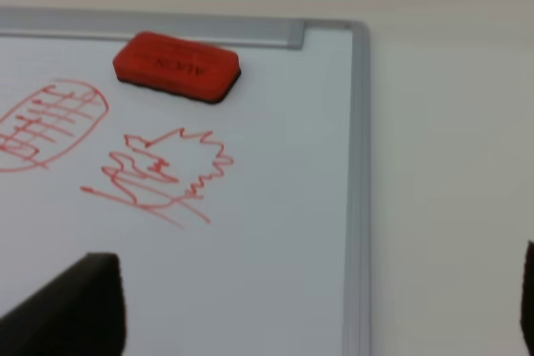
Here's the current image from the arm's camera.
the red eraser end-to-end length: 11.0 centimetres
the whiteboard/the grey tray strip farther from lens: the grey tray strip
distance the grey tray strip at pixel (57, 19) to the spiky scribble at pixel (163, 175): 24.8 centimetres
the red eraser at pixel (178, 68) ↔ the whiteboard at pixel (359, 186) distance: 19.4 centimetres
